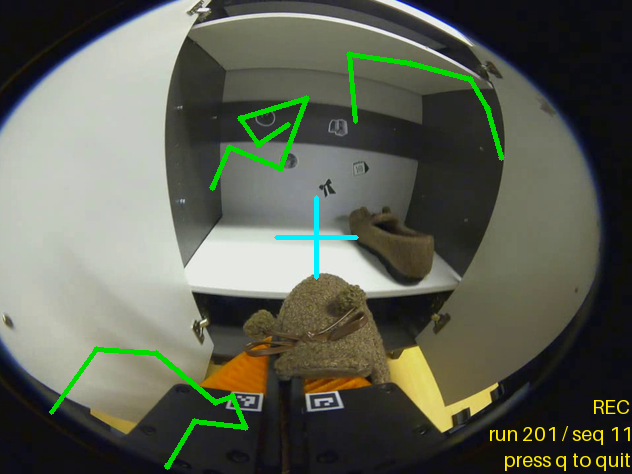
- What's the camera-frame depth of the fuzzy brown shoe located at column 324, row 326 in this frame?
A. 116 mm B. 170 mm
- A
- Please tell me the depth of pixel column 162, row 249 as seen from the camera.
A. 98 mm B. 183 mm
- B
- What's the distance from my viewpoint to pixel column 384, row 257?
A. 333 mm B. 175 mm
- A
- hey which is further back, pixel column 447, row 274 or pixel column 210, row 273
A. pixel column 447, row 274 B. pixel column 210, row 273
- A
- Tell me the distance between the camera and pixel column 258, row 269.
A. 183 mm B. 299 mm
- B
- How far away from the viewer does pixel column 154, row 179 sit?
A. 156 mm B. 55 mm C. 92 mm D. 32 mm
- A
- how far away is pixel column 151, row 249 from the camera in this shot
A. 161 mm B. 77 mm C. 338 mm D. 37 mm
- A
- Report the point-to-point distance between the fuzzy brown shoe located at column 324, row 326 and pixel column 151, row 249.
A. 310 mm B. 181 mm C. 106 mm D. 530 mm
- B
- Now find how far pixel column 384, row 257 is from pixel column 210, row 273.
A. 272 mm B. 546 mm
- A
